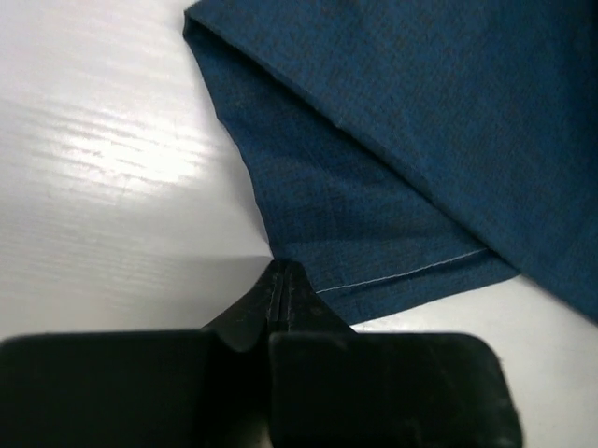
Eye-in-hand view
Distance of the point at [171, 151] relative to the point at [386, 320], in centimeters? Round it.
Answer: ~12 cm
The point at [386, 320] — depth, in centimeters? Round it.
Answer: 17 cm from the camera.
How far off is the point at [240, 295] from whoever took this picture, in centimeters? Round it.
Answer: About 15 cm.
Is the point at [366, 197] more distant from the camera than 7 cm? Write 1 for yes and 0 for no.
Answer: 1
